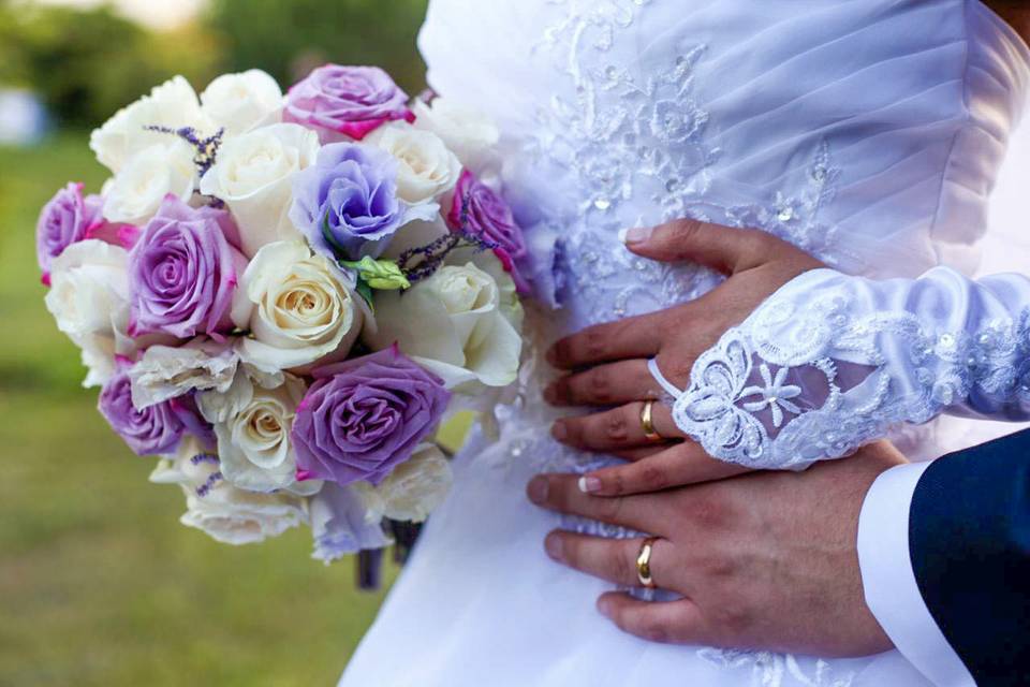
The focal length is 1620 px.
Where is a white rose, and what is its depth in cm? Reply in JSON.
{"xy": [456, 324], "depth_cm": 81.8}
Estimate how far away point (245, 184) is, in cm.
80.7
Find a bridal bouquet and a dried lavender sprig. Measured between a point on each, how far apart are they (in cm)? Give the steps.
Bridal bouquet: at (291, 296), depth ≈ 79.1 cm
Dried lavender sprig: at (438, 253), depth ≈ 82.7 cm
Difference in the image plane ≈ 7.4 cm
Depth difference = 82.7 - 79.1 = 3.6 cm
Total distance = √(difference in the image plane² + depth difference²) = √(7.4² + 3.6²) = 8.2 cm
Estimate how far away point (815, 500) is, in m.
0.795
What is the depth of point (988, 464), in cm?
74.7
